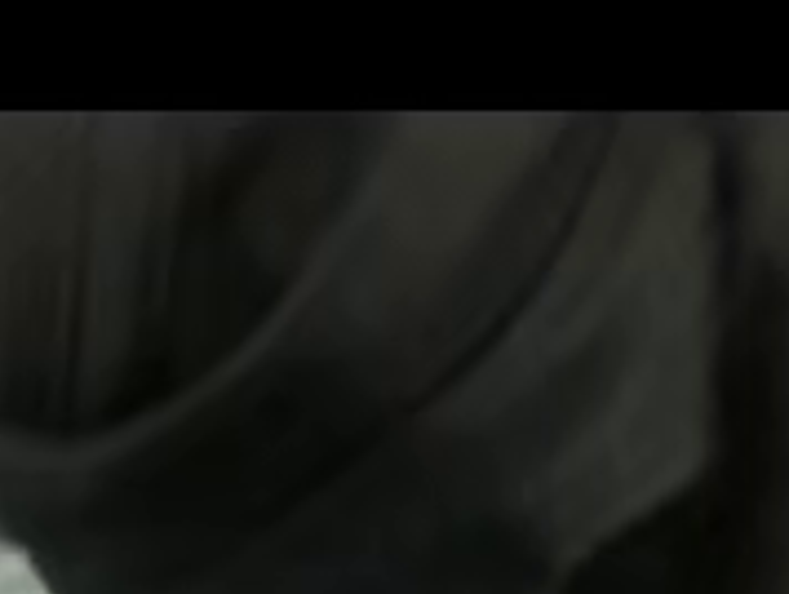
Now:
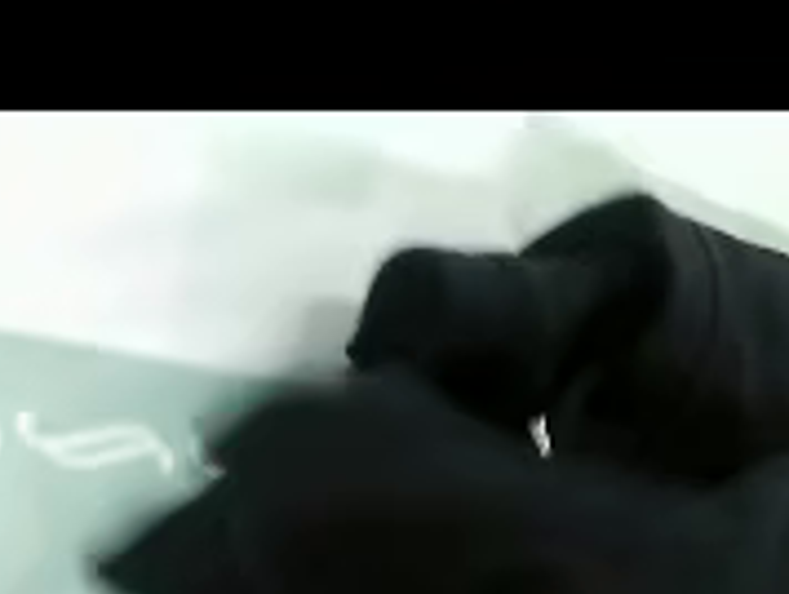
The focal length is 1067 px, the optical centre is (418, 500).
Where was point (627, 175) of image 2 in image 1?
out of view
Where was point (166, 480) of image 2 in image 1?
out of view
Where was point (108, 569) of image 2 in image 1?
out of view
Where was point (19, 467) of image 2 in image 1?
out of view
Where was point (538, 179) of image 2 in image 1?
out of view
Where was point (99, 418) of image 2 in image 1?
out of view
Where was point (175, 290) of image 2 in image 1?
out of view
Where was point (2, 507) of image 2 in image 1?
out of view
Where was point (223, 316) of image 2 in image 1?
out of view
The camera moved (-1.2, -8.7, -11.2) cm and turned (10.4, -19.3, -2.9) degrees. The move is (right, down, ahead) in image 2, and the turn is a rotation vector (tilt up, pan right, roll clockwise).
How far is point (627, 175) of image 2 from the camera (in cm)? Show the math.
Match in image 1: out of view, so can't triangulate
Depth ≈ 27.7 cm
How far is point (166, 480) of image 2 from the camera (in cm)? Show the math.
Match in image 1: out of view, so can't triangulate
Depth ≈ 22.5 cm
